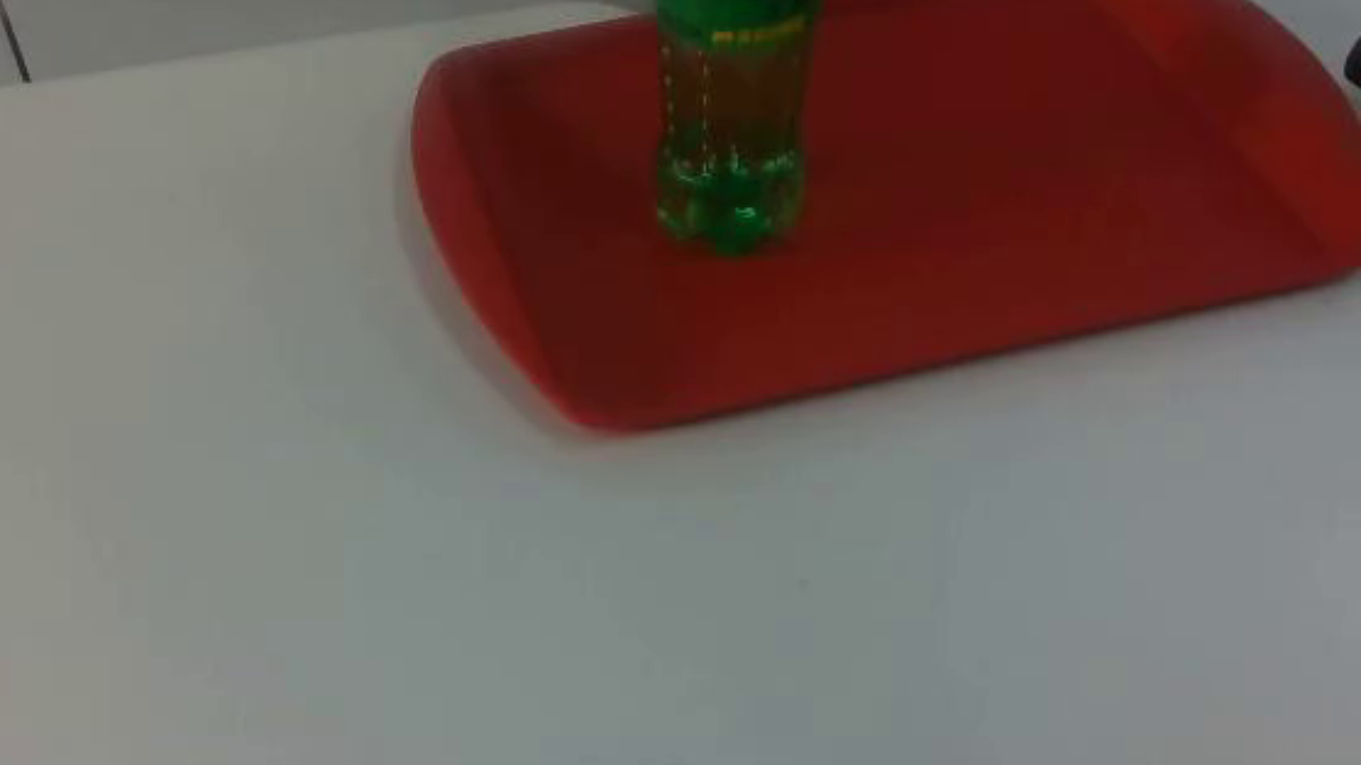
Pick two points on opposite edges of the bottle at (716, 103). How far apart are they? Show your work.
Physical size ≈ 5.3 cm
Endpoints: (663, 103), (802, 103)
Apparent size = 802 − 663 = 139 px
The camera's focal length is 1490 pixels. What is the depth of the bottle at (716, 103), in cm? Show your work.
Depth = focal length × physical size / apparent size = 1490 × 5.3 / 139 = 56.8 cm
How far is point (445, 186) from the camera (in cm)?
62.6
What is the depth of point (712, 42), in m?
0.540
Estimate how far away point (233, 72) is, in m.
0.719
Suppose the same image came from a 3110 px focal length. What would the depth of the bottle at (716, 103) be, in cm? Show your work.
Depth = focal length × physical size / apparent size = 3110 × 5.3 / 139 = 118.6 cm
